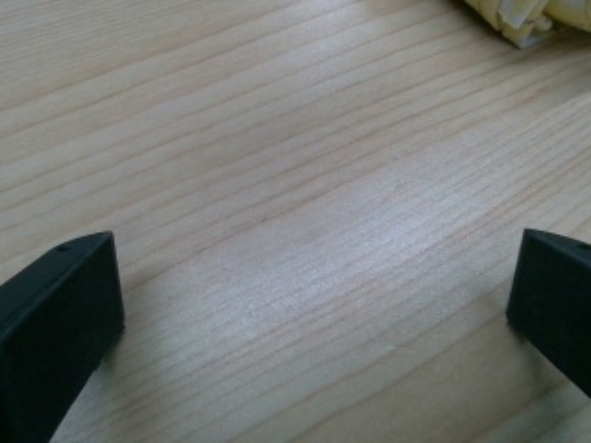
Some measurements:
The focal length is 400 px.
The spot at (556,399) — depth? A rough figure will do. Spell it out. nine centimetres
The spot at (58,163) — depth? A rough figure will do. Spell it out. eleven centimetres
The spot at (316,419) — depth? A rough figure will do. Spell it out. nine centimetres
The spot at (521,264) — depth? A rough figure will do. Spell it out. eight centimetres
The spot at (10,85) — depth? A rough figure will do. Spell it out. thirteen centimetres
The spot at (265,274) — depth? A rough figure will do. Spell it out. ten centimetres
